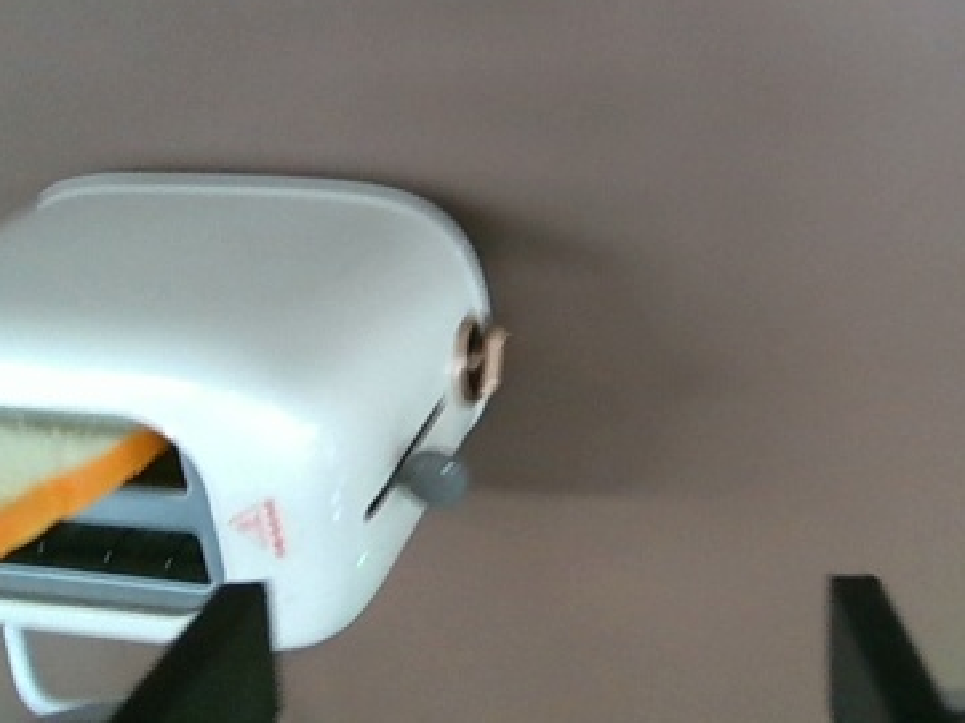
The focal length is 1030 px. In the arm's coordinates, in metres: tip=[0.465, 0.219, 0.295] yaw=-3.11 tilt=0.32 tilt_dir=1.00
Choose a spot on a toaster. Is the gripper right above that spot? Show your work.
Toaster: at (289, 326)
Where the gripper would land: (736, 80)
Error right in the image ≈ -0.143 m
Error up in the image ≈ -0.060 m
Image right, in the arm's axes = (cos(yaw), sin(yaw)) = (cos(-3.11), sin(-3.11)) = (-1.000, -0.032)
Image up, in the arm's axes = (-sin(yaw), cos(yaw)) = (0.032, -1.000)
Move = error right × image right + error up × image up = -0.143 × (-1.000, -0.032) + (-0.060) × (0.032, -1.000) = (0.141, 0.065) m
Target = tip + move = (0.465, 0.219) + (0.141, 0.065) = (0.606, 0.284) m
Length of the move = √(0.141² + 0.065²) = 0.155 m
Lined up (within 0.02 m)? 0.155 ≥ 0.02, so no
